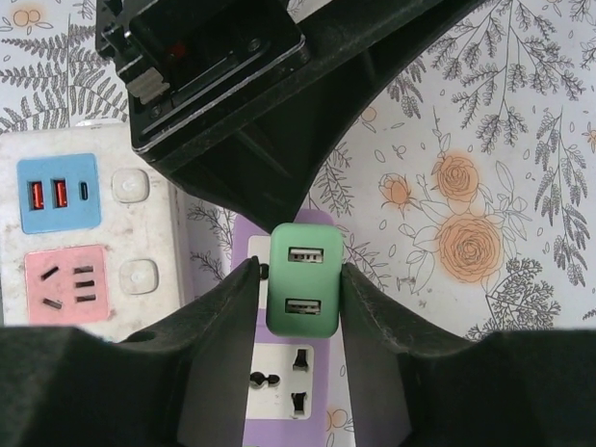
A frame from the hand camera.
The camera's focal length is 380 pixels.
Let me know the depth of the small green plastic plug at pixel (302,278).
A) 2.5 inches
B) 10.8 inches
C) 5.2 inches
C
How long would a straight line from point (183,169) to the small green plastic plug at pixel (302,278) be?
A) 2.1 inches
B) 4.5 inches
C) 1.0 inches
A
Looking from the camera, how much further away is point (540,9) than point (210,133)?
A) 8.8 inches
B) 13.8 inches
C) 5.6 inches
C
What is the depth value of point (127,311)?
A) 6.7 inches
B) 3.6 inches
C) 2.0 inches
A
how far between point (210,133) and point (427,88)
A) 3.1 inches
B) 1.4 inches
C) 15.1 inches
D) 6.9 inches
D
